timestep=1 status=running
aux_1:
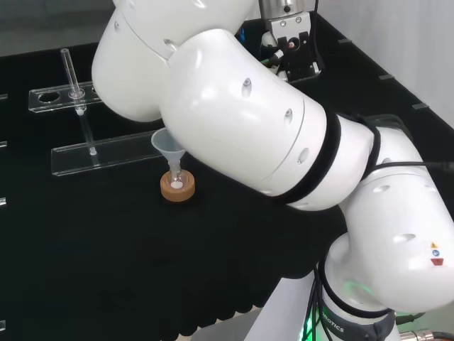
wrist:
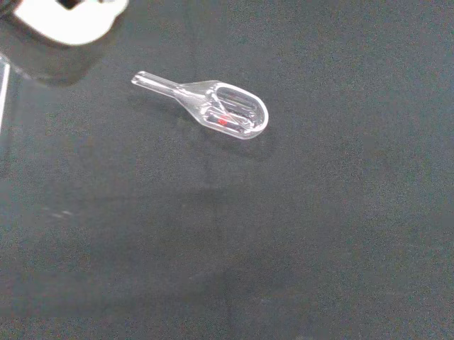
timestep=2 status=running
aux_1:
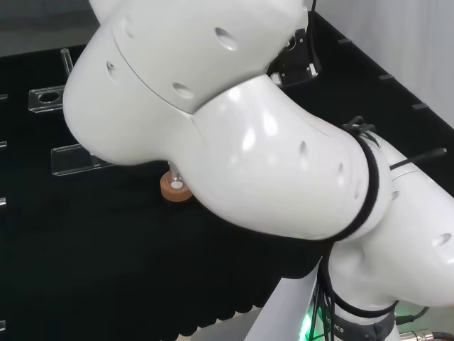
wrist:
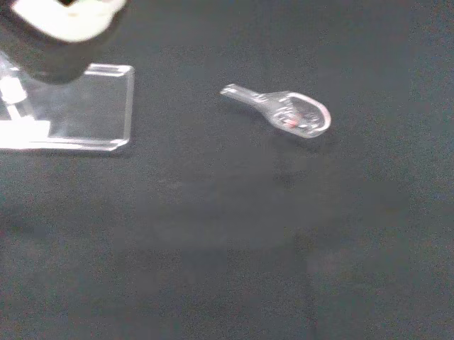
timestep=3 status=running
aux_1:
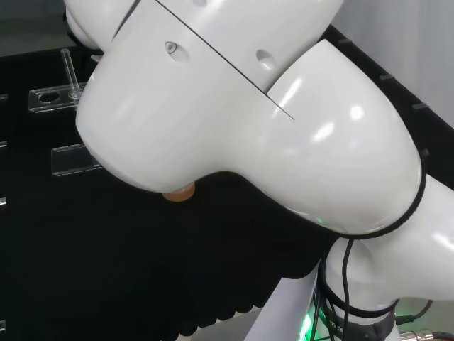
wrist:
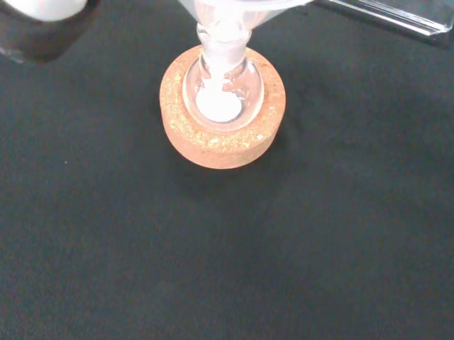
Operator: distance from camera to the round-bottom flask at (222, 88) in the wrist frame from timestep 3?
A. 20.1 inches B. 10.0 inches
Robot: B. 10.0 inches
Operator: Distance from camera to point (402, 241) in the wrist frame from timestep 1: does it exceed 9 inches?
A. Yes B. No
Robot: A. Yes
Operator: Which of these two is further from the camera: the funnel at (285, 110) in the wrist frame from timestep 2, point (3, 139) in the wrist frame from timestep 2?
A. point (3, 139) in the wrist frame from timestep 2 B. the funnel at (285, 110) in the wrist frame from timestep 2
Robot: B. the funnel at (285, 110) in the wrist frame from timestep 2
